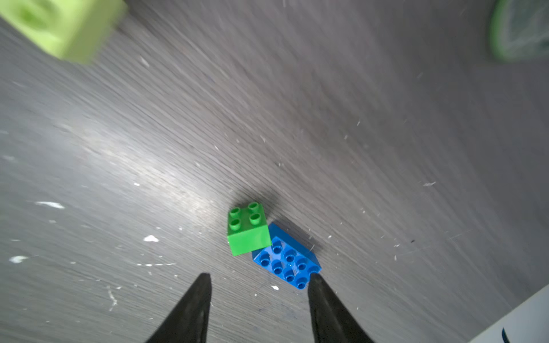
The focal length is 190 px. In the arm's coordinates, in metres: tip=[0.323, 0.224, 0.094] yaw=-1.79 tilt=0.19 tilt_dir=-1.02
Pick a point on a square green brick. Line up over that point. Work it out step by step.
Square green brick: pixel (248, 228)
Going straight down, the gripper lands at: (257, 218)
Offset right in the picture ~ -0.007 m
Offset up in the picture ~ -0.005 m
Picture right, in the arm's axes = (cos(yaw), sin(yaw)) = (cos(-1.79), sin(-1.79)) = (-0.217, -0.976)
Picture up, in the arm's axes = (-sin(yaw), cos(yaw)) = (0.976, -0.217)
Move = offset right * picture right + offset up * picture up = -0.007 * (-0.217, -0.976) + (-0.005) * (0.976, -0.217) = (-0.003, 0.008) m
New position = tip + move = (0.323, 0.224) + (-0.003, 0.008) = (0.320, 0.232) m
Length of the move = sqrt((-0.003)**2 + 0.008**2) = 0.009 m
Already lined up (within 0.02 m)? 0.009 < 0.02, so yes
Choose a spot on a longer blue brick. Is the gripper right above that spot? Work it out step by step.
Longer blue brick: pixel (286, 261)
Going straight down, the gripper lands at: (257, 218)
Offset right in the picture ~ 0.026 m
Offset up in the picture ~ -0.047 m
Picture right, in the arm's axes = (cos(yaw), sin(yaw)) = (cos(-1.79), sin(-1.79)) = (-0.217, -0.976)
Picture up, in the arm's axes = (-sin(yaw), cos(yaw)) = (0.976, -0.217)
Move = offset right * picture right + offset up * picture up = 0.026 * (-0.217, -0.976) + (-0.047) * (0.976, -0.217) = (-0.052, -0.015) m
New position = tip + move = (0.323, 0.224) + (-0.052, -0.015) = (0.271, 0.209) m
Length of the move = sqrt((-0.052)**2 + (-0.015)**2) = 0.054 m
Lined up (within 0.02 m)? 0.054 >= 0.02, so no
